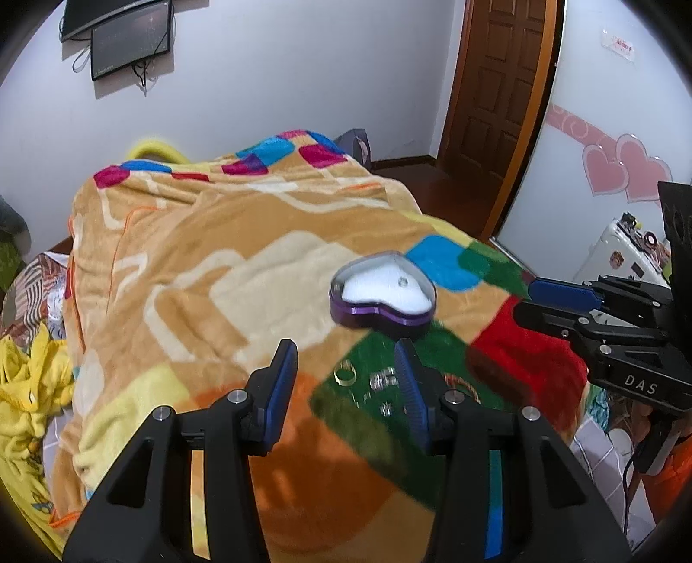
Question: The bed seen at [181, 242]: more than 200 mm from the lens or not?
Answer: Yes

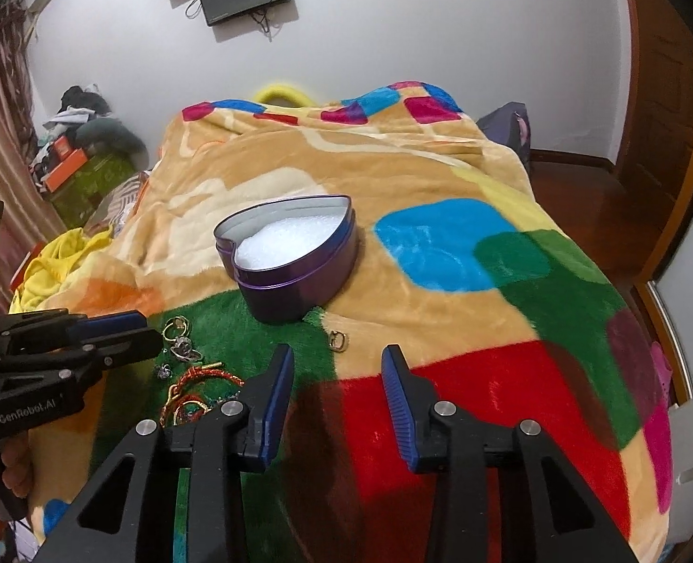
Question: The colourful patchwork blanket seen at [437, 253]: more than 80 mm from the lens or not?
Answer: Yes

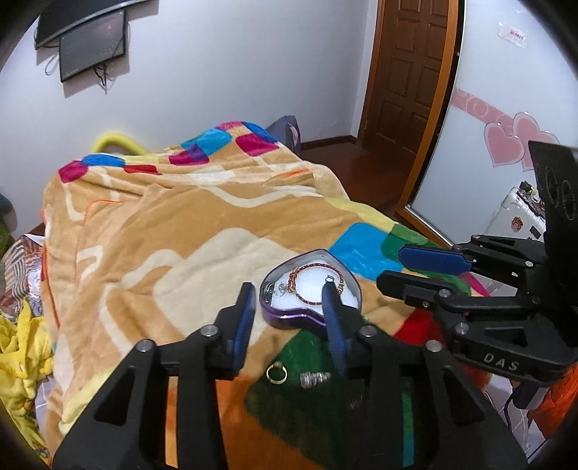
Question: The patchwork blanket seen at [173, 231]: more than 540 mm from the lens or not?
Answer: No

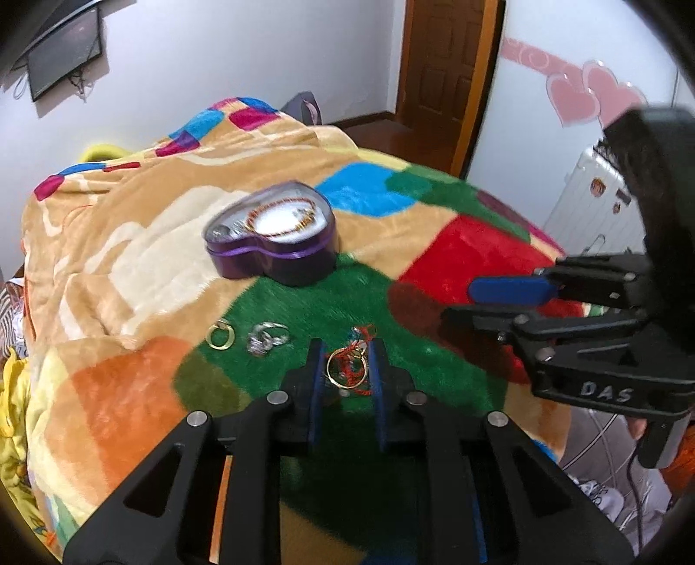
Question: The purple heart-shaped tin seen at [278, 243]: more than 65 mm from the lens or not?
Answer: Yes

